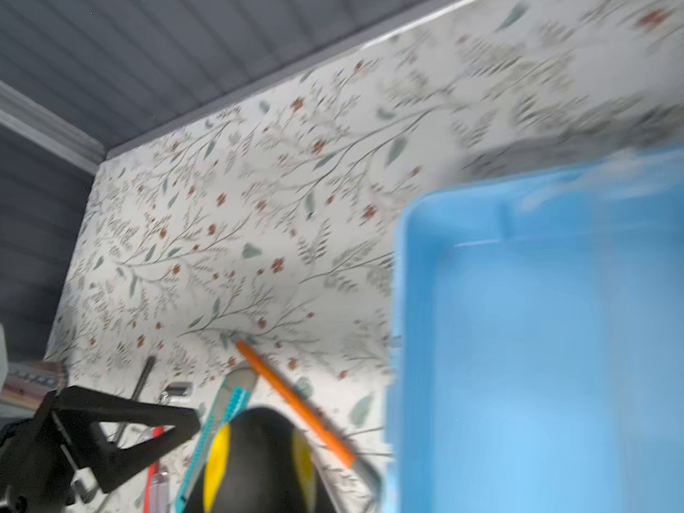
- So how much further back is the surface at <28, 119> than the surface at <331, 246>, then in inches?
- 8.8 inches.
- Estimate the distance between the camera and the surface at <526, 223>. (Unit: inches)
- 10.8 inches.
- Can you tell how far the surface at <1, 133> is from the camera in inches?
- 22.3 inches.
